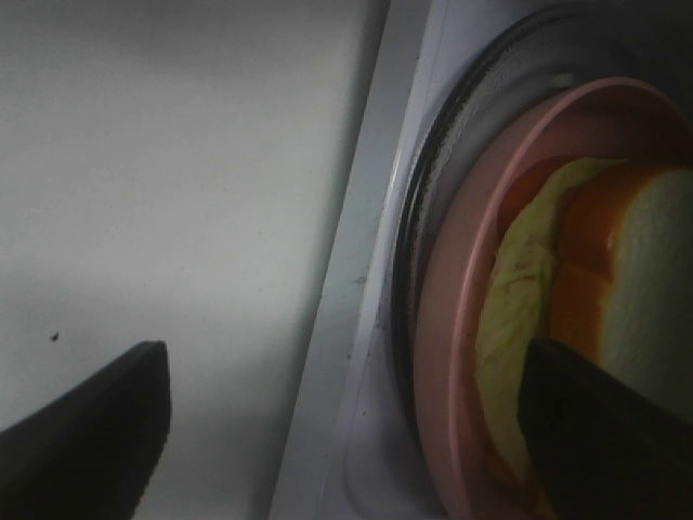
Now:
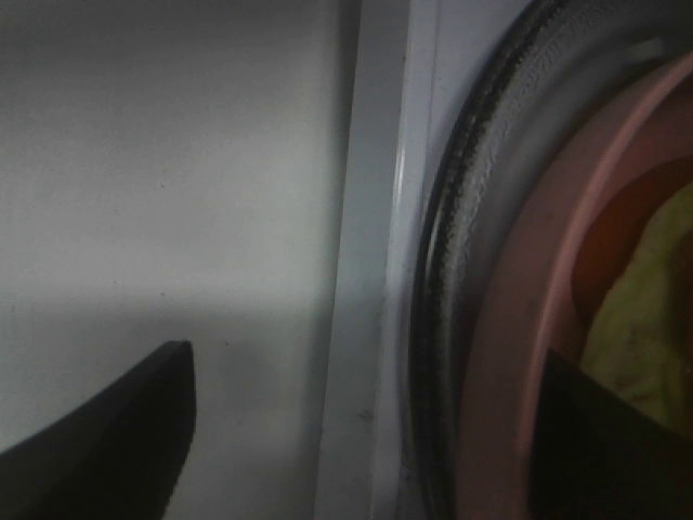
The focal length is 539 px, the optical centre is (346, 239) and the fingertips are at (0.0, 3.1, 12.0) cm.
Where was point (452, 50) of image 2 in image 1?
[450, 51]
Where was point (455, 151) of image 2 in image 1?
[444, 117]
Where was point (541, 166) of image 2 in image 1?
[490, 139]
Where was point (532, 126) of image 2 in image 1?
[488, 112]
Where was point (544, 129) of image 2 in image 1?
[495, 115]
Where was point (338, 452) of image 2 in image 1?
[334, 307]
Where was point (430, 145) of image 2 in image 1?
[427, 111]
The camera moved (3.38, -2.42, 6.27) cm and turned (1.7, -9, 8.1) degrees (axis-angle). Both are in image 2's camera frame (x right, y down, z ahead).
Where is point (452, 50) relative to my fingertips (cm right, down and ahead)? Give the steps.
Match in image 1: (450, 51)
Lens distortion: small
Corrected for the turn = (450, 51) rotated by (-1.7, 9, -8.1) degrees = (512, 42)
Disparity in x = 512 − 452 = 60 px
Pixels from centre = 512 − 346 = 166 px
Depth = (focal length × move right − pixels from centre × move ahead) / disparity = (539 × 3.38 − 166 × 6.27) / 60 = (1821.82 − 1040.82) / 60 = 781 / 60 = 13.0 cm
Right of the camera = (x − centre x) × depth / focal length = (452 − 346) × 13.0 / 539 = 2.6 cm
Down from the camera = (y − centre y) × depth / focal length = (50 − 239) × 13.0 / 539 = -4.6 cm
From the fingertips = (right, down, depth) − fingertips = (2.6, -4.6, 13.0) − (0.0, 3.1, 12.0) = (2.6, -7.7, 1.0) cm
Between the fingers? no
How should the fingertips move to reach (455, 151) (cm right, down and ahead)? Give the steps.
Match in image 1: (444, 117)
Lens distortion: small
Corrected for the turn = (444, 117) rotated by (-1.7, 9, -8.1) degrees = (515, 110)
Disparity in x = 515 − 455 = 60 px
Pixels from centre = 515 − 346 = 169 px
Depth = (focal length × move right − pixels from centre × move ahead) / disparity = (539 × 3.38 − 169 × 6.27) / 60 = (1821.82 − 1059.63) / 60 = 762.19 / 60 = 12.7 cm
Right of the camera = (x − centre x) × depth / focal length = (455 − 346) × 12.7 / 539 = 2.6 cm
Down from the camera = (y − centre y) × depth / focal length = (151 − 239) × 12.7 / 539 = -2.1 cm
From the fingertips = (right, down, depth) − fingertips = (2.6, -2.1, 12.7) − (0.0, 3.1, 12.0) = (2.6, -5.2, 0.7) cm
Between the fingers? no
